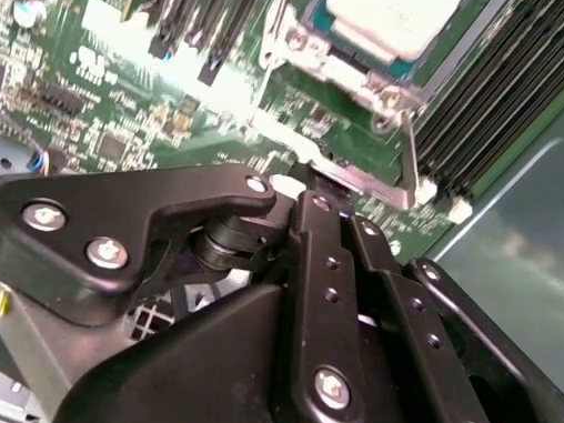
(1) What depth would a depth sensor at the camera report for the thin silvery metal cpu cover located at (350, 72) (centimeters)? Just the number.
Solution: 17.6
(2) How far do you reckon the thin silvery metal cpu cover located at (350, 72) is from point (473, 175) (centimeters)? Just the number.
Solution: 7.7
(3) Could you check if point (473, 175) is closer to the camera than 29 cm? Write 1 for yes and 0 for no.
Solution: 1
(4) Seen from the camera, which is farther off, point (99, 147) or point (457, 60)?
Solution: point (99, 147)
